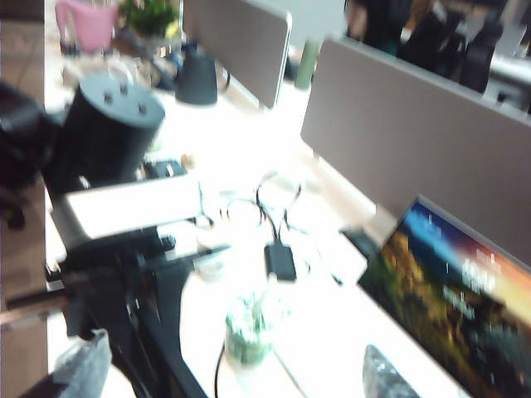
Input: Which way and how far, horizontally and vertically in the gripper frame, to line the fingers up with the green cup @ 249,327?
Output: 2.3 cm to the left, then 30.4 cm down
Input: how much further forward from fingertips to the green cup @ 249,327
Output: Around 25.5 cm
